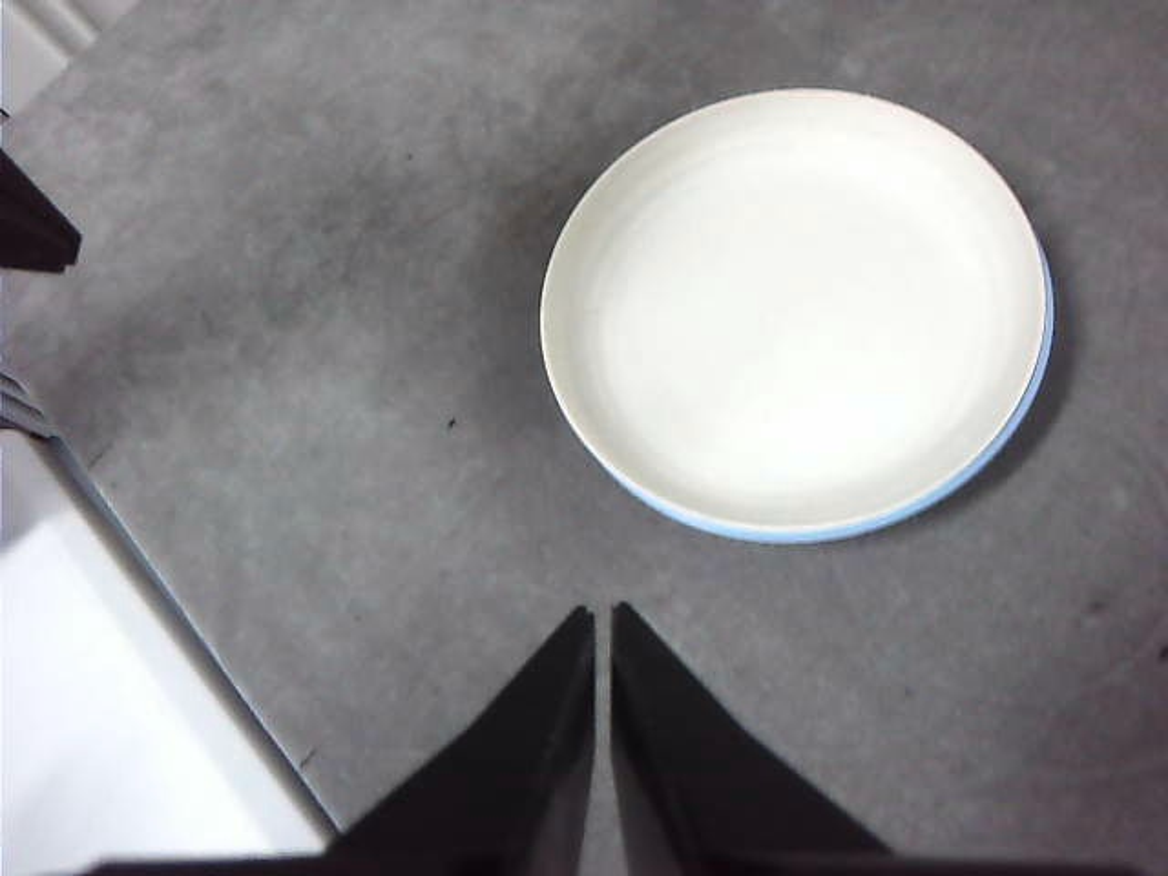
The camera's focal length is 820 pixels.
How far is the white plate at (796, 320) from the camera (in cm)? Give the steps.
True size ≈ 20.1 cm
Edges: (573, 427), (1019, 204)
Apparent size = √((1019 - 573)² + (427 - 204)²) = 499 px
Distance = focal length · true size / apparent size = 820 · 20.1 / 499 = 33.0 cm
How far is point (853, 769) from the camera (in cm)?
29.1
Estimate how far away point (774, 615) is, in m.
0.32
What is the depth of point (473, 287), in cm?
43.0
